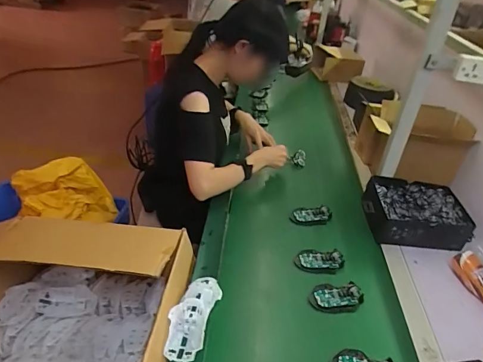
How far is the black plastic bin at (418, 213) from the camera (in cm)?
100.8
